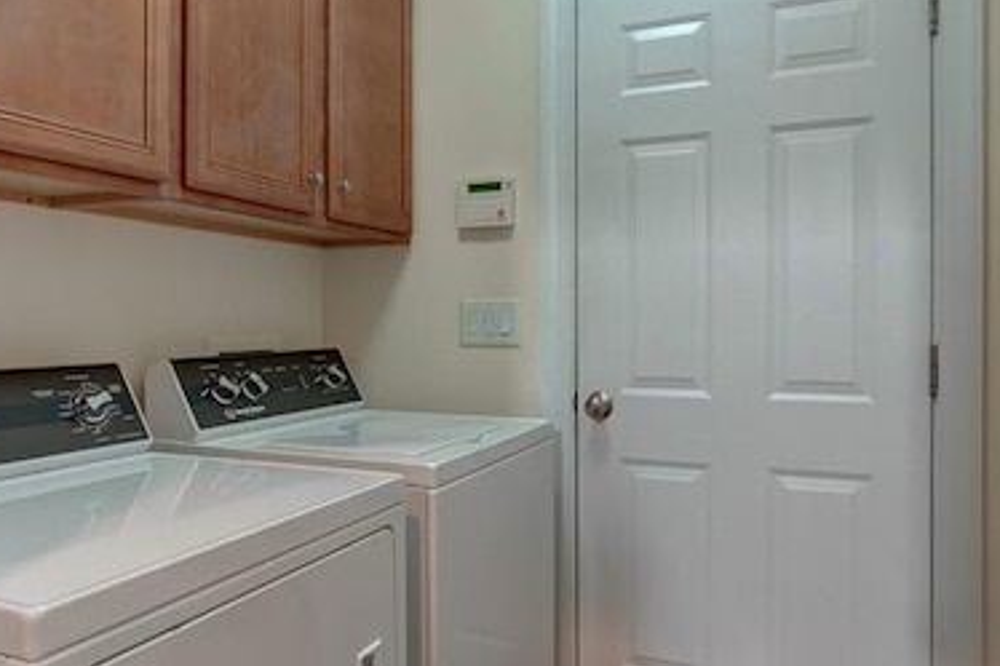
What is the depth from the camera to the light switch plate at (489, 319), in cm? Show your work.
Edges: (458, 322), (521, 322)
Real span parallel to the image plane ≈ 17.8 cm
Apparent span = 521 - 458 = 63 px
Focal length ≈ 770 px
Depth = focal length · real span / apparent span = 770 · 17.8 / 63 = 217.6 cm
